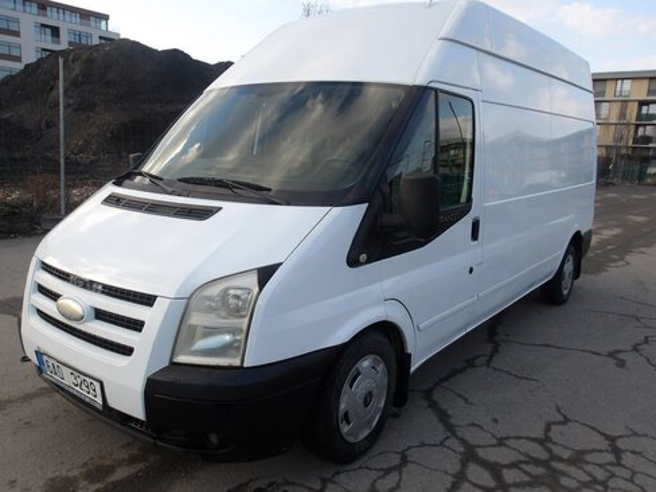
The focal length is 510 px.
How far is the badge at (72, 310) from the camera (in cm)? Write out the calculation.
Edge pixels: (56, 302), (85, 317)
True size ~ 13.8 cm
Size in the image = sqrt((85 - 56)**2 + (317 - 302)**2) = 33 px
Depth = focal length * true size / size in the image = 510 * 13.8 / 33 = 213.3 cm
